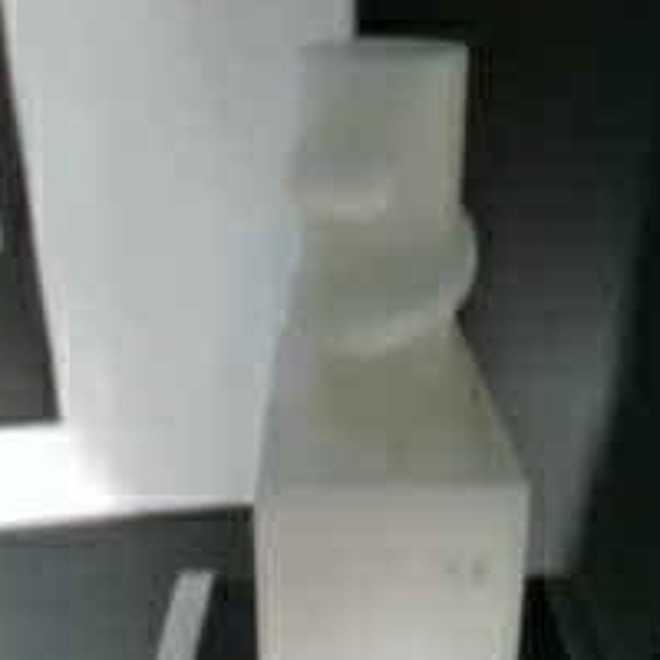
From where the picture was taken, the surface at (572,424) is about ten centimetres away.
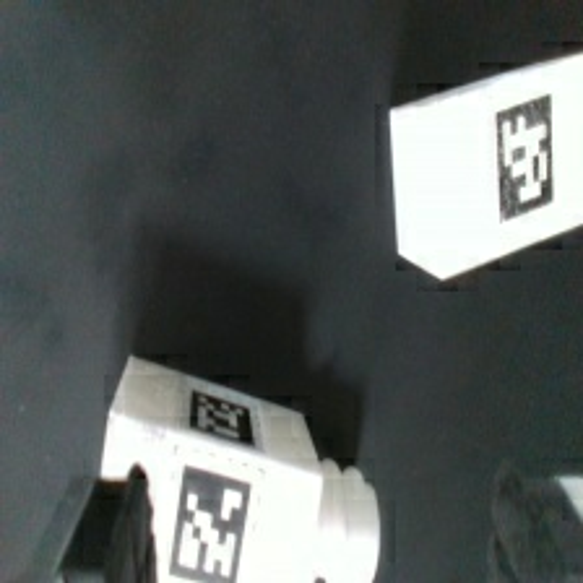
From where the picture was taken, the tagged white block located at (495,178) is about thirteen centimetres away.
